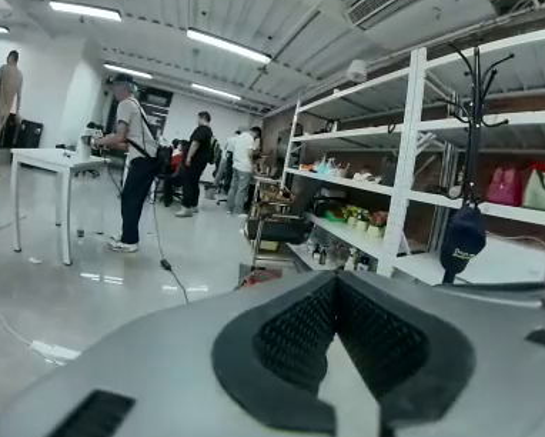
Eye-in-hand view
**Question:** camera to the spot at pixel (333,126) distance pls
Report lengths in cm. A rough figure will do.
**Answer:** 216

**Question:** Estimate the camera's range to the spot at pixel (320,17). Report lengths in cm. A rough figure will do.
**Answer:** 185

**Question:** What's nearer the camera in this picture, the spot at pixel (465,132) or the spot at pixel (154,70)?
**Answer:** spot at pixel (465,132)

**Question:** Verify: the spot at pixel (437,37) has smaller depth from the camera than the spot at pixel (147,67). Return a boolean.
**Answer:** true

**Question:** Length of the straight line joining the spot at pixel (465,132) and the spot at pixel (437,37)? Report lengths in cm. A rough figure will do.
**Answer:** 139

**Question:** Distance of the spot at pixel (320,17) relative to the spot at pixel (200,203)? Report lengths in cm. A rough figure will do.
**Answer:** 396

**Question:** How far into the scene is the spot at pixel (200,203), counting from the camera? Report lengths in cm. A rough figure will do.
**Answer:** 459

